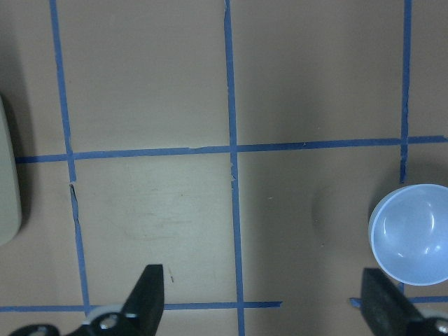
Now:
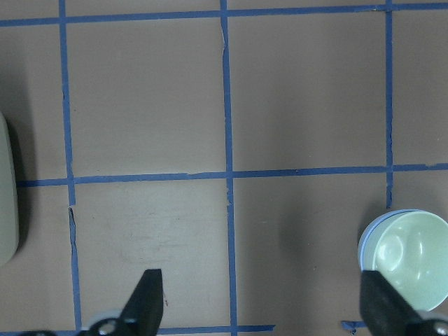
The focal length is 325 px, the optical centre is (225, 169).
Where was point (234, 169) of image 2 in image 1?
[238, 143]
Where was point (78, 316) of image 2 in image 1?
[85, 292]
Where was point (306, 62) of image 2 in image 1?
[317, 25]
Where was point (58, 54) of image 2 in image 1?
[50, 22]
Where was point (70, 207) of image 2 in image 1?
[71, 184]
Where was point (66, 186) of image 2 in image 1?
[66, 162]
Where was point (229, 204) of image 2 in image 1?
[233, 179]
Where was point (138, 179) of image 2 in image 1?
[139, 154]
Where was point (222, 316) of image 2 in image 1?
[228, 292]
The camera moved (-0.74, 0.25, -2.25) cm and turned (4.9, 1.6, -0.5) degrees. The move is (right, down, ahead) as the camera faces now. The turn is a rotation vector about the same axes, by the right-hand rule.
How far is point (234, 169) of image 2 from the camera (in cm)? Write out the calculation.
In image 1: (238, 143)
Lens distortion: small
Corrected for the turn = (238, 143) rotated by (-4.9, -1.6, 0.5) degrees = (229, 171)
Disparity in x = 229 − 234 = -5 px, too small to triangulate
Depth ≈ 49.3 cm
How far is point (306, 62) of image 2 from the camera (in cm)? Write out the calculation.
In image 1: (317, 25)
Lens distortion: small
Corrected for the turn = (317, 25) rotated by (-4.9, -1.6, 0.5) degrees = (306, 59)
Disparity in y = 59 − 62 = -3 px, too small to triangulate
Depth ≈ 48.2 cm
